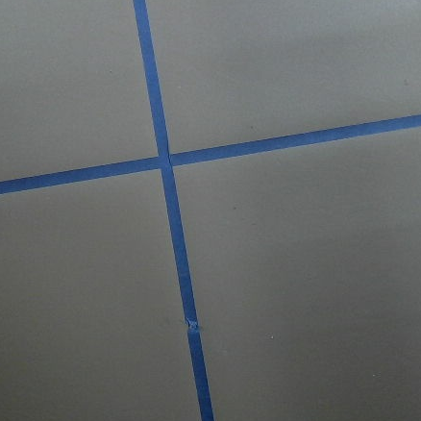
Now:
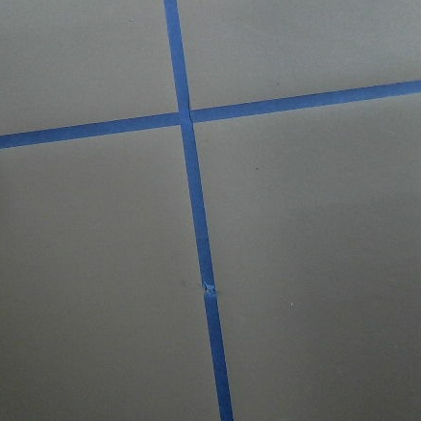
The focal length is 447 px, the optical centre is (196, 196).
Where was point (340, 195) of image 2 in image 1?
[315, 231]
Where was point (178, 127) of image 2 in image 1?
[158, 170]
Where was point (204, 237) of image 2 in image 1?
[186, 275]
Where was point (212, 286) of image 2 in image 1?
[195, 322]
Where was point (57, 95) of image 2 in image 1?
[42, 144]
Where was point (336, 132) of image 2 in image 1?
[309, 171]
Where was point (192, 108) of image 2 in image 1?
[171, 152]
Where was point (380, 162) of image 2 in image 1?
[351, 199]
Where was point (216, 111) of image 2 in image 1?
[194, 155]
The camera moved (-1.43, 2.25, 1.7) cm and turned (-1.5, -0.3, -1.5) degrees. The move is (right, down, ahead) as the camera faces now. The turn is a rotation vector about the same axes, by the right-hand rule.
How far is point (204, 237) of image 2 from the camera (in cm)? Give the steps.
Match in image 1: (186, 275)
Lens distortion: small
Corrected for the turn = (186, 275) rotated by (1.5, 0.3, 1.5) degrees = (186, 263)
Disparity in y = 263 − 237 = 26 px
Pixels from centre = 263 − 196 = 67 px
Depth = (focal length × move down − pixels from centre × move ahead) ÷ disparity = (447 × 2.25 − 67 × 1.7) ÷ 26 = (1005.75 − 113.9) ÷ 26 = 891.85 ÷ 26 = 34.3 cm
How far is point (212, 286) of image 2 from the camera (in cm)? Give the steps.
Match in image 1: (195, 322)
Lens distortion: small
Corrected for the turn = (195, 322) rotated by (1.5, 0.3, 1.5) degrees = (194, 309)
Disparity in y = 309 − 286 = 23 px
Pixels from centre = 309 − 196 = 113 px
Depth = (focal length × move down − pixels from centre × move ahead) ÷ disparity = (447 × 2.25 − 113 × 1.7) ÷ 23 = (1005.75 − 192.1) ÷ 23 = 813.65 ÷ 23 = 35.4 cm
